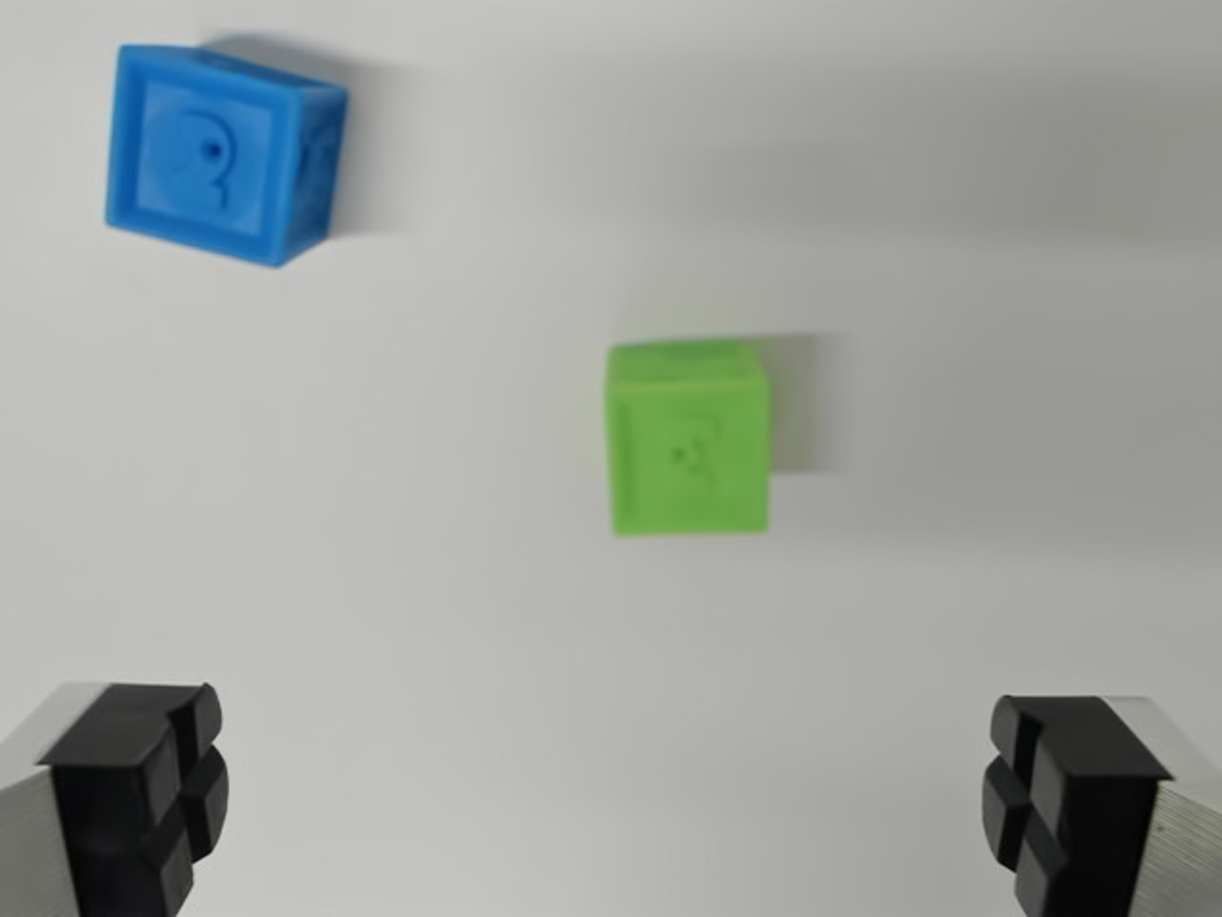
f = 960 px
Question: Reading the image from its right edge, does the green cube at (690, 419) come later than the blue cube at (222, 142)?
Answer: no

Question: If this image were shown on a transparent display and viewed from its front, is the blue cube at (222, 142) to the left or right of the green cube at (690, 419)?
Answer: left

